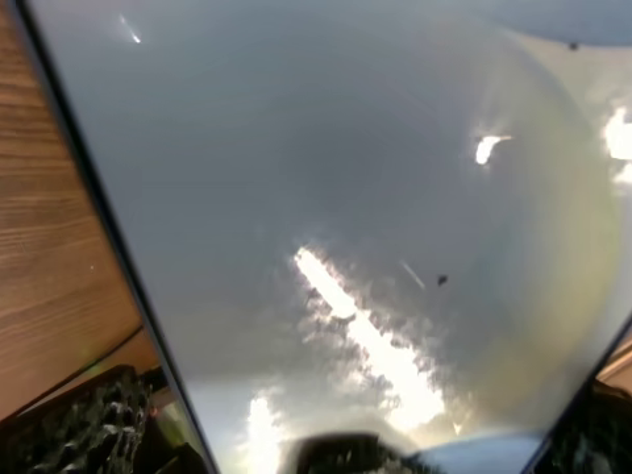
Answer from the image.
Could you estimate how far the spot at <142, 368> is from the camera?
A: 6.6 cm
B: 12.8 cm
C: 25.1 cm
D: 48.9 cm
D
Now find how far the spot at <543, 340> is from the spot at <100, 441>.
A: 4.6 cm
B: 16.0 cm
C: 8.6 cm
C
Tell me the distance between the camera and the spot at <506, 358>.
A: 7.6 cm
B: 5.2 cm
A
